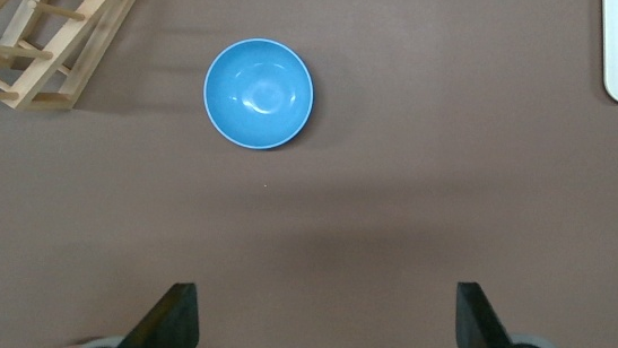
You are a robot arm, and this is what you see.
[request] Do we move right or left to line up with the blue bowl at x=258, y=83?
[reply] Easy: left.
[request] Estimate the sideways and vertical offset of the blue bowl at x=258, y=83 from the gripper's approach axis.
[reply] Go 0.118 meters left and 0.083 meters up.
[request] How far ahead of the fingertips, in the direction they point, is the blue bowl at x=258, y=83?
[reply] Approx. 0.413 meters.
